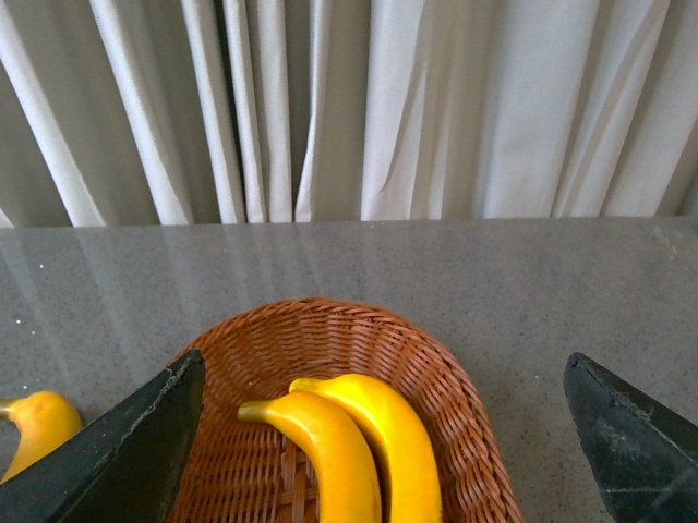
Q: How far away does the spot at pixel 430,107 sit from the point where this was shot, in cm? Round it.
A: 55 centimetres
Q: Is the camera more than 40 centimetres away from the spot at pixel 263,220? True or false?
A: True
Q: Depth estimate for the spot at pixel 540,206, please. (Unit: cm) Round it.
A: 64 centimetres
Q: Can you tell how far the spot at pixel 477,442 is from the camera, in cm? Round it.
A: 28 centimetres
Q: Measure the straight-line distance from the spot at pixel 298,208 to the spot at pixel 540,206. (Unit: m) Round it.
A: 0.36 metres
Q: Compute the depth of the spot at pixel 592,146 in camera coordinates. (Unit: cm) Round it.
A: 58 centimetres
